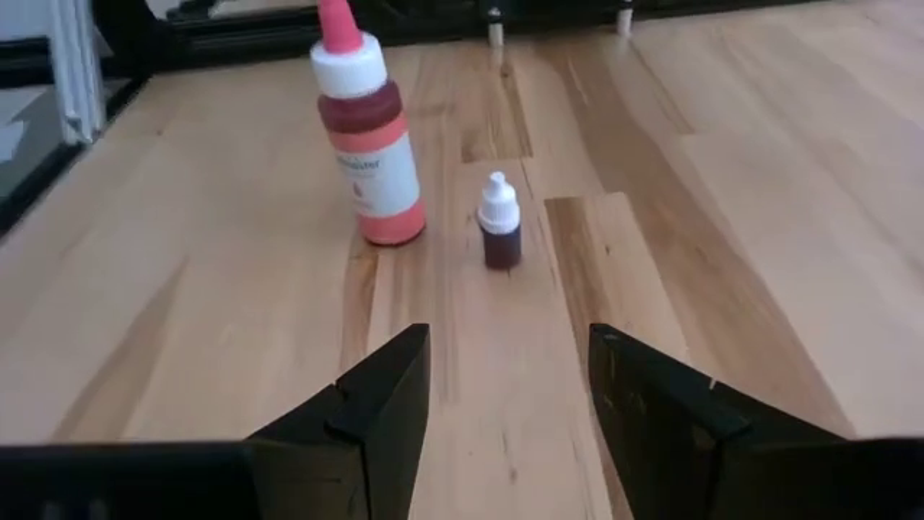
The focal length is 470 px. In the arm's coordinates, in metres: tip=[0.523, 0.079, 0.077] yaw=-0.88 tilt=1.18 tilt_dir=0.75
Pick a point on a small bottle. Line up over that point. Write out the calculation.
Small bottle: pixel (501, 221)
Spot straight below the gripper: (528, 469)
Offset right in the picture ≈ -0.002 m
Offset up in the picture ≈ 0.089 m
Picture right, in the arm's axes = (cos(yaw), sin(yaw)) = (cos(-0.88), sin(-0.88)) = (0.637, -0.771)
Picture up, in the arm's axes = (-sin(yaw), cos(yaw)) = (0.771, 0.637)
Move = offset right × picture right + offset up × picture up = -0.002 × (0.637, -0.771) + 0.089 × (0.771, 0.637) = (0.067, 0.058) m
Target = tip + move = (0.523, 0.079) + (0.067, 0.058) = (0.590, 0.137) m
Distance to move = √(0.067² + 0.058²) = 0.089 m
Already lined up (within 0.02 m)? 0.089 ≥ 0.02, so no
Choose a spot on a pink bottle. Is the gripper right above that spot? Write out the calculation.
Pink bottle: pixel (368, 129)
Spot straight below the gripper: (528, 469)
Offset right in the picture ≈ -0.051 m
Offset up in the picture ≈ 0.106 m
Picture right, in the arm's axes = (cos(yaw), sin(yaw)) = (cos(-0.88), sin(-0.88)) = (0.637, -0.771)
Picture up, in the arm's axes = (-sin(yaw), cos(yaw)) = (0.771, 0.637)
Move = offset right × picture right + offset up × picture up = -0.051 × (0.637, -0.771) + 0.106 × (0.771, 0.637) = (0.049, 0.107) m
Target = tip + move = (0.523, 0.079) + (0.049, 0.107) = (0.572, 0.186) m
Distance to move = √(0.049² + 0.107²) = 0.118 m
Lined up (within 0.02 m)? 0.118 ≥ 0.02, so no
